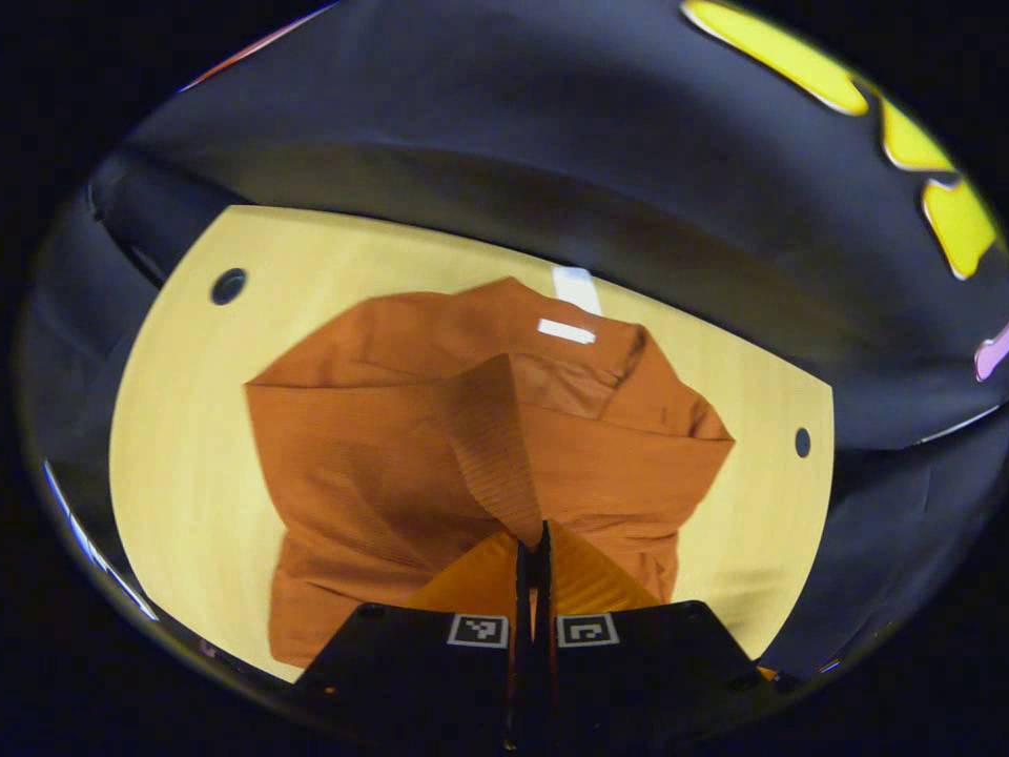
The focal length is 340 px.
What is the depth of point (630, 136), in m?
0.16
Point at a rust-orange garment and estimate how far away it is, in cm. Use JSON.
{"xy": [479, 422], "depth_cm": 14.5}
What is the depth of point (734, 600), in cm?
30.3
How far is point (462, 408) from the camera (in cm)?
14.7
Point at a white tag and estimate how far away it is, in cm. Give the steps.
Position in the image: (549, 327)
Edges: (538, 324), (594, 339)
Size in the image = √((594 - 538)² + (339 - 324)²) = 58 px
Actual size ≈ 5.9 cm
Distance = focal length · actual size / size in the image = 340 · 5.9 / 58 = 34.6 cm
